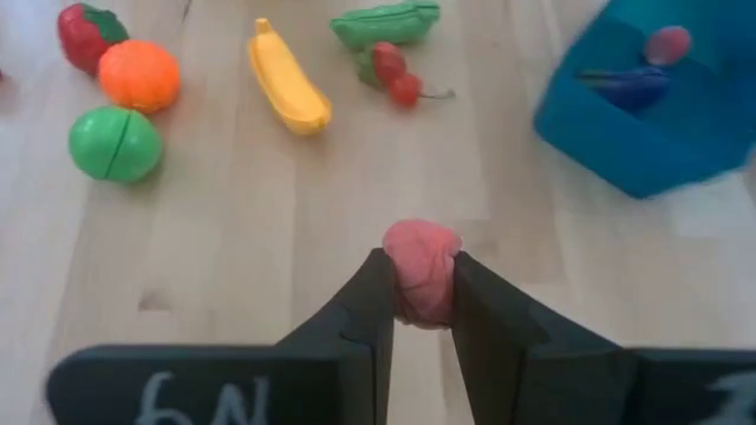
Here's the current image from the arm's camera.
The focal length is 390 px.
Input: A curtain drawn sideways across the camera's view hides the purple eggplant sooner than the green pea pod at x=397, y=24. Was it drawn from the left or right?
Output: right
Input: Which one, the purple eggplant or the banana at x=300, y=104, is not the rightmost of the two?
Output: the banana
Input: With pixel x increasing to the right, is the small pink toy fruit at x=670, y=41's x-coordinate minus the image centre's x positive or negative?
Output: positive
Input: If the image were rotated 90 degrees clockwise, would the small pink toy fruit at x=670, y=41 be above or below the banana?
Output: below
